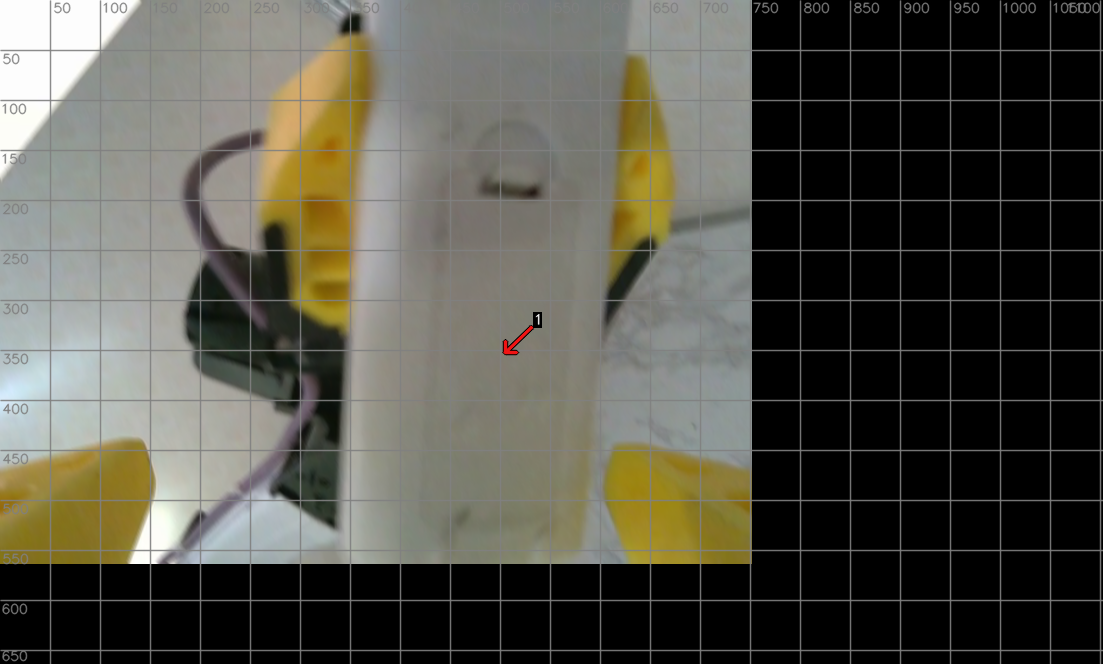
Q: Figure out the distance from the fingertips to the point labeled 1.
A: About 36 mm
